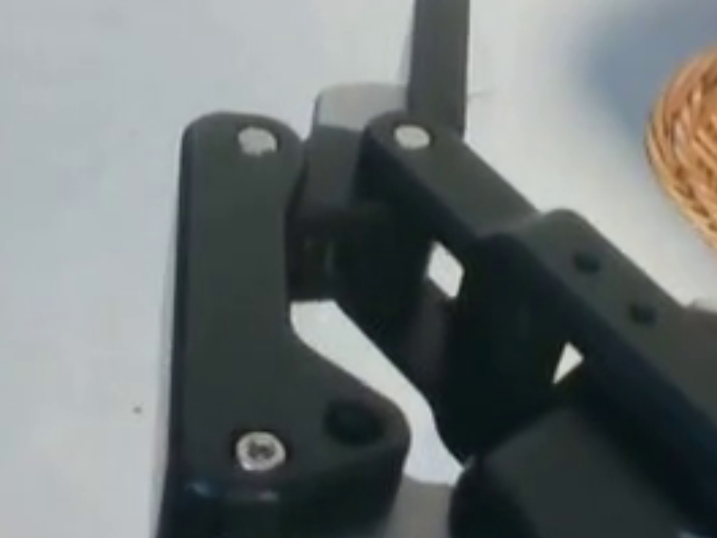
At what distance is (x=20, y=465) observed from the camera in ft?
2.352

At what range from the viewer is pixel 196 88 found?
571mm

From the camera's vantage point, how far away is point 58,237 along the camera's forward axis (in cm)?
62.5

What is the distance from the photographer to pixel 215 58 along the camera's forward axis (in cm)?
56.1

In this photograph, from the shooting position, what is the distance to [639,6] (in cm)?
52.6

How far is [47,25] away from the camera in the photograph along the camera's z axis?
562mm

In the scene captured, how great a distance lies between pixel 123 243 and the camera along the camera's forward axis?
62.3 cm

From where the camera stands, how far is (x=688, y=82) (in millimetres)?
468
